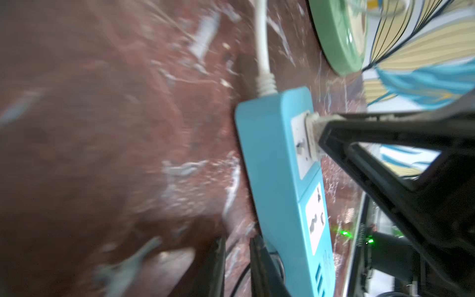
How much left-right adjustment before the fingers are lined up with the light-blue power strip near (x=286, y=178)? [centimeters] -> Laterally, the light-blue power strip lies away from the gripper tips by 2.8 centimeters to the right.
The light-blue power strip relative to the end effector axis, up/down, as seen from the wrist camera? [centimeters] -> In the tool frame, the up-or-down offset from the tool line to the light-blue power strip is 3.1 centimeters up.
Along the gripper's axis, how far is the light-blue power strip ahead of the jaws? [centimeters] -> In the pointing direction, the distance still to close between the jaws and the light-blue power strip is 1.5 centimeters.
